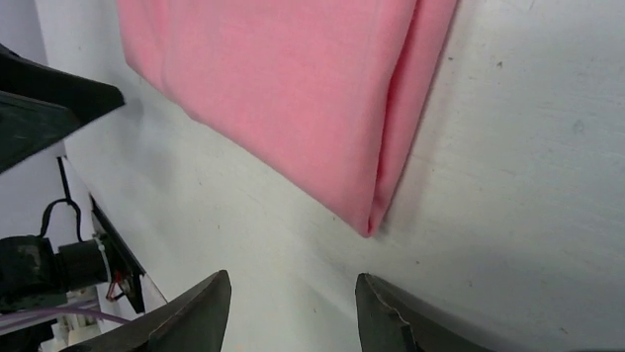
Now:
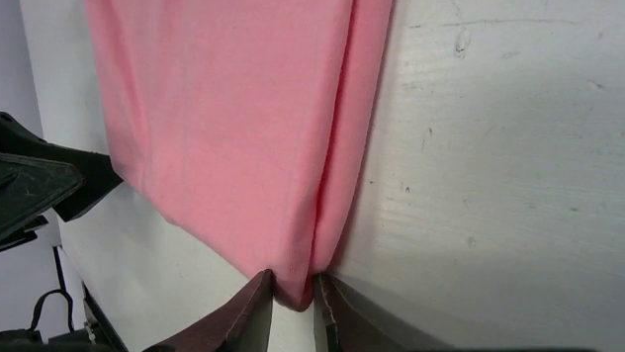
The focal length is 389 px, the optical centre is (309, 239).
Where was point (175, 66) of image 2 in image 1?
out of view
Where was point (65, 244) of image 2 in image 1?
[70, 155]
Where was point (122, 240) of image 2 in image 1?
[133, 148]
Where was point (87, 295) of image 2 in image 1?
[95, 206]
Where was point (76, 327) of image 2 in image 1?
[84, 238]
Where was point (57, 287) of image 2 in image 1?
[63, 196]
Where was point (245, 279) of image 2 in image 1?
[282, 183]
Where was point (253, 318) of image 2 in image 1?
on the gripper
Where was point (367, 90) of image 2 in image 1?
out of view
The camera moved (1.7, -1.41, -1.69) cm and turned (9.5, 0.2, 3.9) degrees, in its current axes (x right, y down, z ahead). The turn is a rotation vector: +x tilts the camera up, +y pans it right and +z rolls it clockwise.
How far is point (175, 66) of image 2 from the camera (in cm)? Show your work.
In image 1: out of view, so can't triangulate
Depth by eye ~ 19.7 cm
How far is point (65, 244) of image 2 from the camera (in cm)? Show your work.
In image 1: (70, 155)
Lens distortion: small
With the camera's turn undone = (70, 155) rotated by (-9.5, -0.2, -3.9) degrees = (70, 237)
Disparity in y = 237 - 244 = -7 px, too small to triangulate
Depth by eye ~ 67.0 cm
